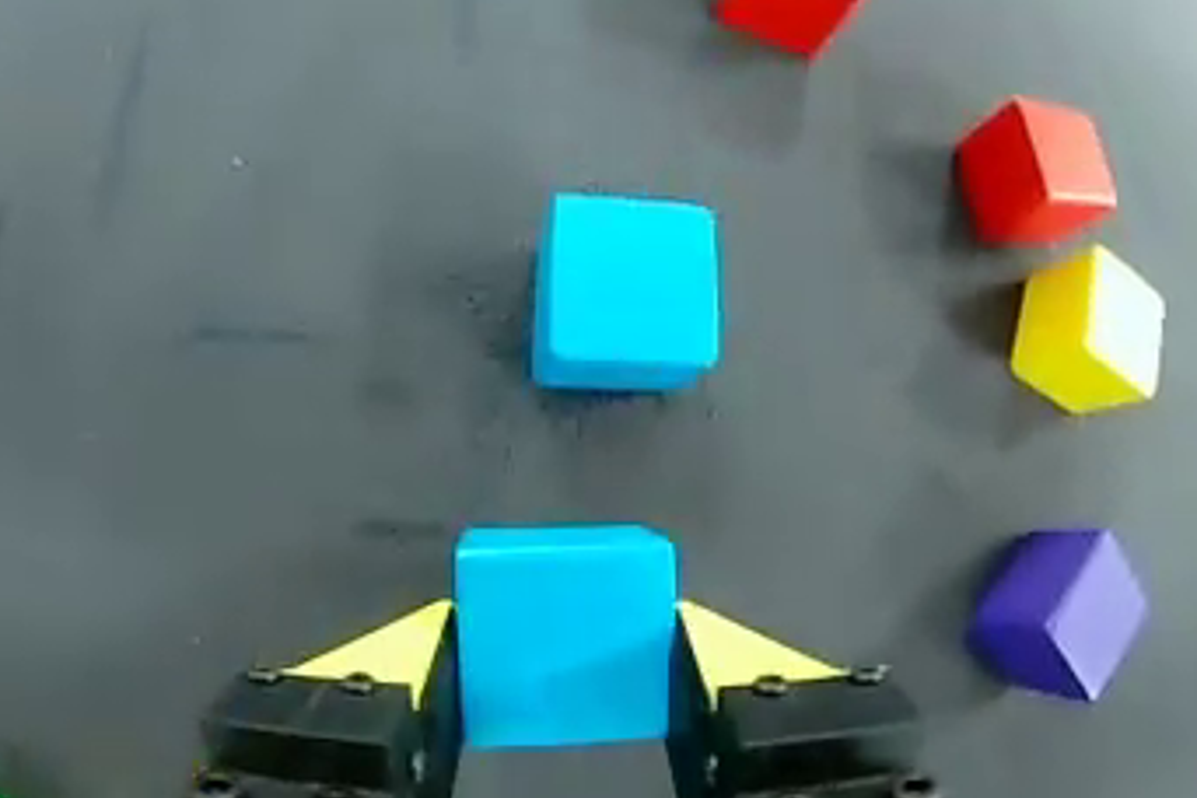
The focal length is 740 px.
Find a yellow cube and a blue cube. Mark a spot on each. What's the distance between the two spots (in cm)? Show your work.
Yellow cube: pixel (1093, 320), depth ≈ 14.4 cm
Blue cube: pixel (624, 267), depth ≈ 13.0 cm
Offset in the image plane ≈ 11.7 cm
Depth offset = 14.4 - 13.0 = 1.4 cm
Distance = √(offset in the image plane² + depth offset²) = √(11.7² + 1.4²) = 11.8 cm
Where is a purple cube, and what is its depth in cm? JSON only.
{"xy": [1062, 607], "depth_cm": 12.7}
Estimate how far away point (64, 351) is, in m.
0.14
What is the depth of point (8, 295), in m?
0.14
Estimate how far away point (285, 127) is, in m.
0.16
